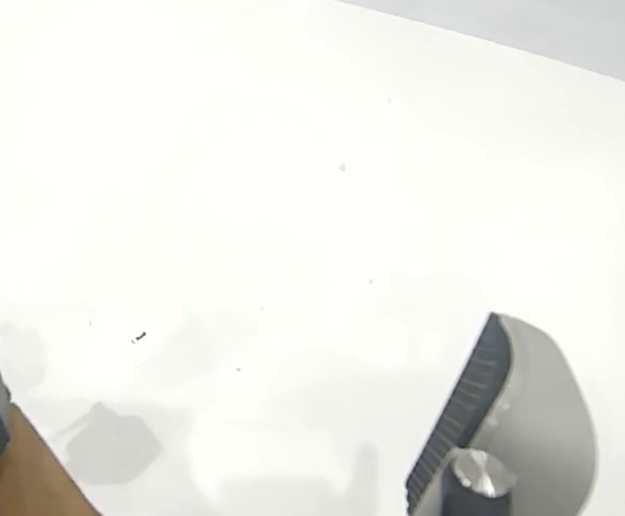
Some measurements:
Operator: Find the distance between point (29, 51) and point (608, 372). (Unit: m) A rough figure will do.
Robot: 0.61
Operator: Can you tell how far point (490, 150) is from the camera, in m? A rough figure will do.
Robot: 0.44
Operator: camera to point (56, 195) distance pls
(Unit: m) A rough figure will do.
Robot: 0.43
